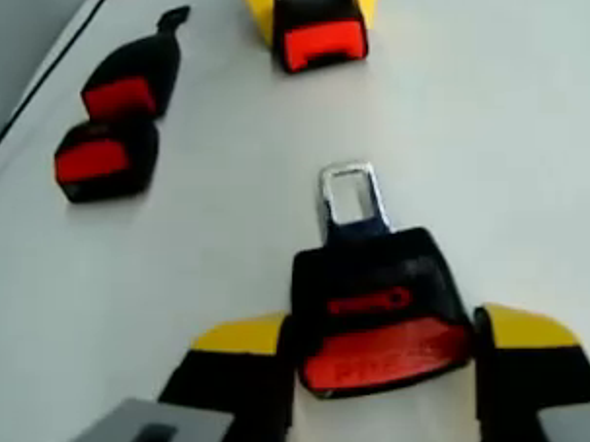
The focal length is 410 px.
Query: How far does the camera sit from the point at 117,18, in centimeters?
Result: Roughly 34.5 cm
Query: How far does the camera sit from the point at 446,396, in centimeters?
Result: Roughly 11.5 cm
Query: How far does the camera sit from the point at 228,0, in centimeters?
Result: Roughly 30.7 cm
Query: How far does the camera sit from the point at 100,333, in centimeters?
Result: Roughly 15.3 cm
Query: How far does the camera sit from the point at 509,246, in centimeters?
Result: Roughly 13.7 cm
